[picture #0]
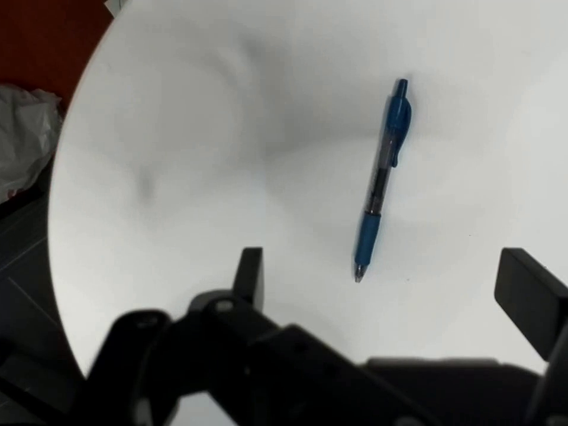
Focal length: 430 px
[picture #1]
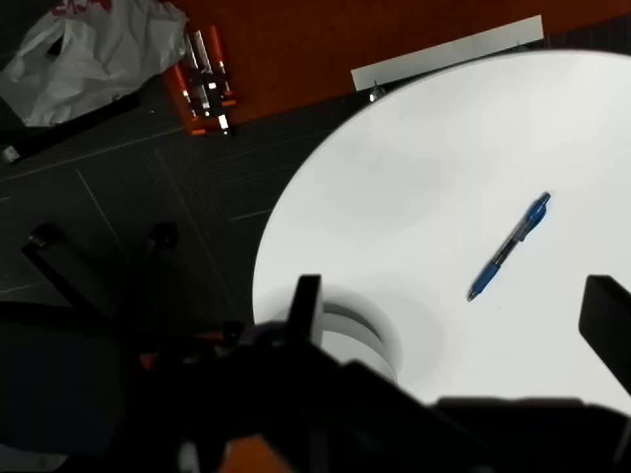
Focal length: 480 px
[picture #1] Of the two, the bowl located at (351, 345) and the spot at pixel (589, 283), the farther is the bowl located at (351, 345).
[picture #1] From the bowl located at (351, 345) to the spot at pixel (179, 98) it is 98.0 centimetres.
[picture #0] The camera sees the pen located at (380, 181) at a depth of 27.1 centimetres.
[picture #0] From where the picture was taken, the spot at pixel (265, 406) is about 9.8 centimetres away.
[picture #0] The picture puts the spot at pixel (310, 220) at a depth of 29.2 centimetres.
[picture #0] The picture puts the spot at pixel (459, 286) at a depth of 29.7 centimetres.
